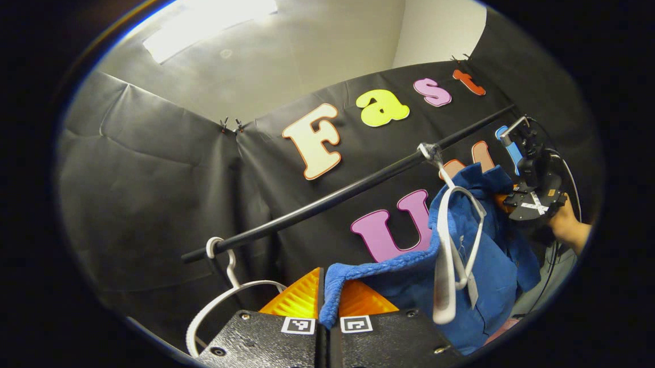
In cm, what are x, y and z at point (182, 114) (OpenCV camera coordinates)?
(-57.7, -31.2, 50.2)

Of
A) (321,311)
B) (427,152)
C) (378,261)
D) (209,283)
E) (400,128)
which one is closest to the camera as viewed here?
(321,311)

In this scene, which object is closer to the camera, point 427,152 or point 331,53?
point 427,152

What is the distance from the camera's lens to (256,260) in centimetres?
49.4

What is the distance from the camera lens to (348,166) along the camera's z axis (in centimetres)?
67.9

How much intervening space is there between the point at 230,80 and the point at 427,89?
1.389 m

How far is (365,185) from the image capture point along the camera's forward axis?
0.226m

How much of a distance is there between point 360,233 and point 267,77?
1.465 m

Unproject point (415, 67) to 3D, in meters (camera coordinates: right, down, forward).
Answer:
(0.513, -0.769, 0.760)

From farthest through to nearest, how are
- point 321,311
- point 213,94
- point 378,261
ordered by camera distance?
point 213,94 → point 378,261 → point 321,311

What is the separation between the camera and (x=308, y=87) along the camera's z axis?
4.747 ft

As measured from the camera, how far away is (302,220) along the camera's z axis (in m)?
0.214

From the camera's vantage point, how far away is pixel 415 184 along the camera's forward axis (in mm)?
625

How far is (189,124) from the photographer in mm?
526

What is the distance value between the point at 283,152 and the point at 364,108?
1.347ft

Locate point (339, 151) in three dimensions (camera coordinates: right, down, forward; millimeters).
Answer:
(48, -144, 698)

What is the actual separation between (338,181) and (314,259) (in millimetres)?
344

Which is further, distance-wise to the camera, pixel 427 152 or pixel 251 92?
pixel 251 92

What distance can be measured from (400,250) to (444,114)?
2.302 feet

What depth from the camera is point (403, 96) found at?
71.7cm

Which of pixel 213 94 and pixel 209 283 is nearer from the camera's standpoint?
pixel 209 283

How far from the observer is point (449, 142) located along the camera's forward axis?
25.0 cm

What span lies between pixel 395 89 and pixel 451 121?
1.060 ft
